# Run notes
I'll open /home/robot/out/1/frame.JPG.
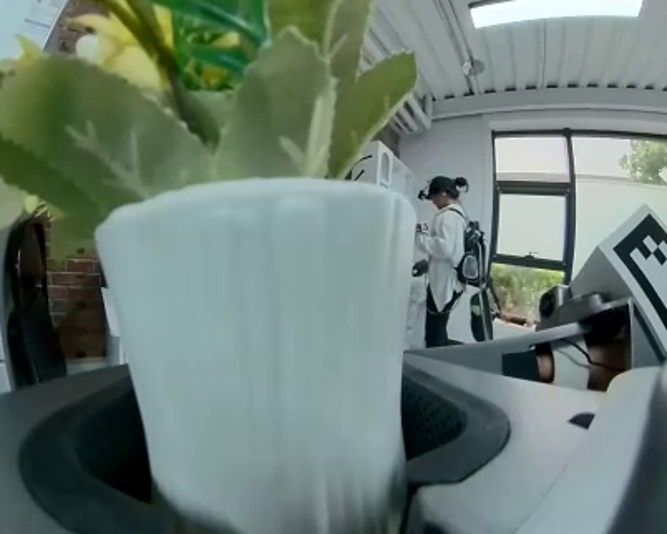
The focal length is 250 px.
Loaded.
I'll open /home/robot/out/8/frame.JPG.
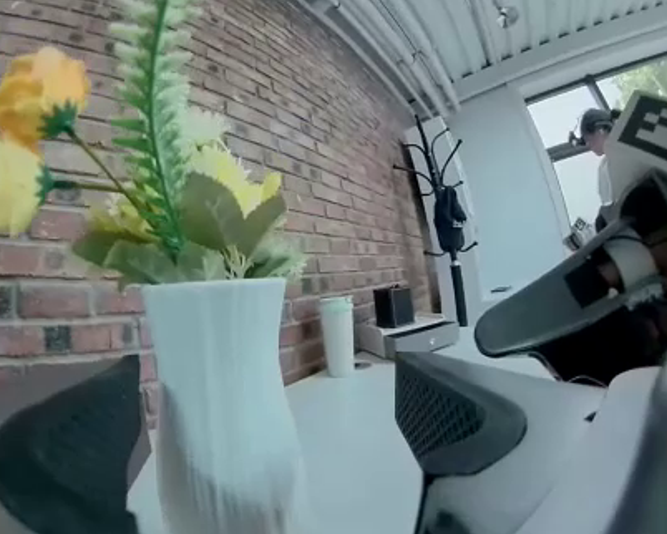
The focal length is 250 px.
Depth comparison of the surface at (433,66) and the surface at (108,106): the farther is the surface at (433,66).
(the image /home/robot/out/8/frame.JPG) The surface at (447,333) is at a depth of 0.75 metres.
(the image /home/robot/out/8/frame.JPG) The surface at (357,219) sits 0.99 metres from the camera.
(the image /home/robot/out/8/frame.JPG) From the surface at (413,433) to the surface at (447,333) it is 0.75 metres.
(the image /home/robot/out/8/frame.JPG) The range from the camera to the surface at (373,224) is 1.10 metres.
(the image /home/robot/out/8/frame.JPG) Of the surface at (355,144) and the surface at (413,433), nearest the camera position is the surface at (413,433).
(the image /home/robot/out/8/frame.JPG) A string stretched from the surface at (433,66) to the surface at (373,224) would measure 1.76 metres.
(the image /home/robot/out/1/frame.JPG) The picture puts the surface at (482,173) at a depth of 2.72 metres.
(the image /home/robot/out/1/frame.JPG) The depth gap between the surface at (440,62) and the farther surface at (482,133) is 0.55 metres.
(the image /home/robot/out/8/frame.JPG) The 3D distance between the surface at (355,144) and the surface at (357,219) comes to 0.40 metres.
